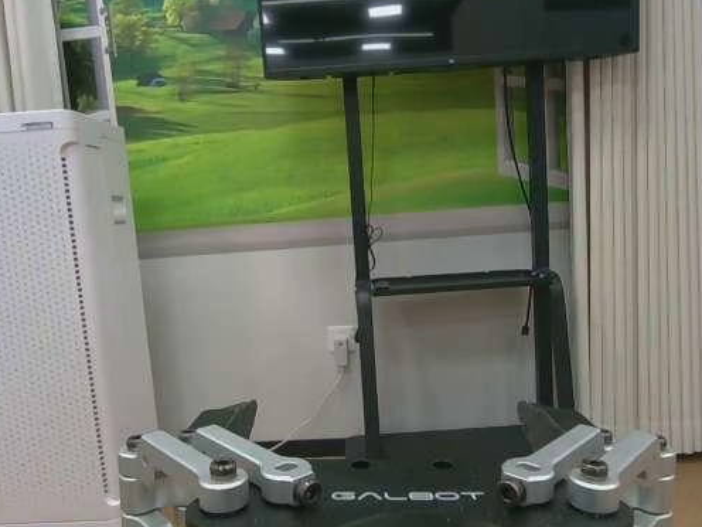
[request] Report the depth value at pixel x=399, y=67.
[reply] ~1.44 m
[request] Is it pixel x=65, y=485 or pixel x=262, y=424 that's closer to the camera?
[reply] pixel x=65, y=485
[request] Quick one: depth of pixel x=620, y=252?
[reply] ~1.55 m
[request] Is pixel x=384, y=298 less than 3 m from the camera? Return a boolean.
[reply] true
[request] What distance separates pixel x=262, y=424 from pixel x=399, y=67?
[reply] ~1.17 m
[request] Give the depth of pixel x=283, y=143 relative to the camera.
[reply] ~1.72 m
